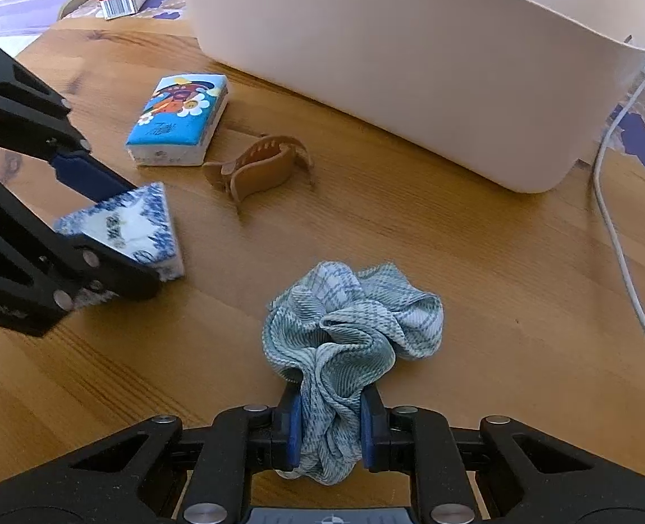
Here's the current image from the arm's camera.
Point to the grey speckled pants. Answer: The camera can't see the grey speckled pants from here.
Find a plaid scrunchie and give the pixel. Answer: [351, 328]
